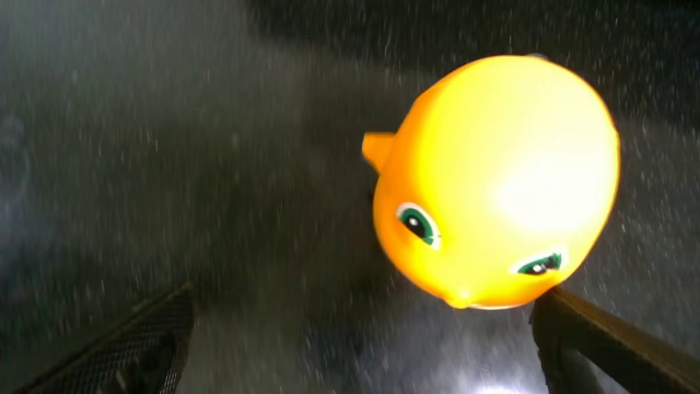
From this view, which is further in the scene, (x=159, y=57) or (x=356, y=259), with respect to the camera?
(x=159, y=57)

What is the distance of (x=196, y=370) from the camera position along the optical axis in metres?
0.201

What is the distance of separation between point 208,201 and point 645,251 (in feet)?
0.870

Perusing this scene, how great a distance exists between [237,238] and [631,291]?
0.231 meters

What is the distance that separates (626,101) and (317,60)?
0.681 ft

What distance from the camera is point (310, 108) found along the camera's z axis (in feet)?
0.795

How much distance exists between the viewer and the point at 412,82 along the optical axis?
243 millimetres

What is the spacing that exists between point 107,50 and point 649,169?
1.258 ft

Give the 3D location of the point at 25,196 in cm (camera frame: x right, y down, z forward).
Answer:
(-21.5, -0.1, 23.7)

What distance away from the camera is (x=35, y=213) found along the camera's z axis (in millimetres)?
234

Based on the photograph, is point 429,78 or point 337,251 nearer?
point 337,251

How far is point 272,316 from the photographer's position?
206 millimetres

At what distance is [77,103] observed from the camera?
25.6 centimetres

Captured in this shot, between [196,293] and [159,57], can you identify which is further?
[159,57]

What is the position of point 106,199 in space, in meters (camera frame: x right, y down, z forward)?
(-0.158, 0.001, 0.234)

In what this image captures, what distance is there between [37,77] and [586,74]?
1.297ft

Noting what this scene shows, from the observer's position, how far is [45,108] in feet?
0.840

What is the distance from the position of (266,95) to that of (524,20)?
0.629 ft

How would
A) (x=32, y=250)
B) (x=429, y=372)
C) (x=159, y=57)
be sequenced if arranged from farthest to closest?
(x=159, y=57)
(x=32, y=250)
(x=429, y=372)

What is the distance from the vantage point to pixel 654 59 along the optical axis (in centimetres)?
23.6

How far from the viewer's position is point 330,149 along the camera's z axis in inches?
9.17

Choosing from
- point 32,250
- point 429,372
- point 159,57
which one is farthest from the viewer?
point 159,57

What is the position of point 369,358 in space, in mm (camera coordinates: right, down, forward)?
(14, 90, 197)
